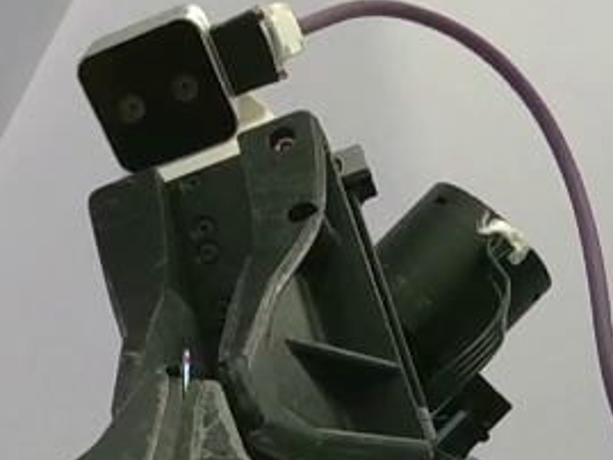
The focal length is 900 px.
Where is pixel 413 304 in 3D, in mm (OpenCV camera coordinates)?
(36, 25, 307)

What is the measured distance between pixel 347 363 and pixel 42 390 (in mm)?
663

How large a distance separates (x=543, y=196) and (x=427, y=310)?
0.517 metres

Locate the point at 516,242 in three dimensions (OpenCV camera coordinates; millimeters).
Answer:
(71, 5, 315)

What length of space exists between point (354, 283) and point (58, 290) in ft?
2.129

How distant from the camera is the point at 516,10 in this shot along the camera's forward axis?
33.32 inches

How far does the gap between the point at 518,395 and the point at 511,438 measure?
36 mm

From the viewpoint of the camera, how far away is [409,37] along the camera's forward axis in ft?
2.846

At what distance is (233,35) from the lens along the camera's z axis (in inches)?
11.13

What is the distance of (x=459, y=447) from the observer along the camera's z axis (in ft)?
1.025

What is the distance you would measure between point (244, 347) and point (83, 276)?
70.2cm

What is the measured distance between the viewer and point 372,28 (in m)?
0.877

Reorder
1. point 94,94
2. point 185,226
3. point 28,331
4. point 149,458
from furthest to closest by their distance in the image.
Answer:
point 28,331
point 94,94
point 185,226
point 149,458

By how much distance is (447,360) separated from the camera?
12.31 inches

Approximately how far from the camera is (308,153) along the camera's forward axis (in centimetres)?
24.0

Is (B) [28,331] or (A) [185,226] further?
(B) [28,331]

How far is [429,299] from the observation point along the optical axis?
308mm

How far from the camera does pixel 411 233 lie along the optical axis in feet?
1.065

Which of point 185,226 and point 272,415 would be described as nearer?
point 272,415

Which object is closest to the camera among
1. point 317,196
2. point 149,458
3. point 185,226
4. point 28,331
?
point 149,458

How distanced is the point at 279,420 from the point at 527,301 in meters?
0.182

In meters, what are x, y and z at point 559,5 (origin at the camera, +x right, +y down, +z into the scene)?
(0.223, -0.199, 0.840)
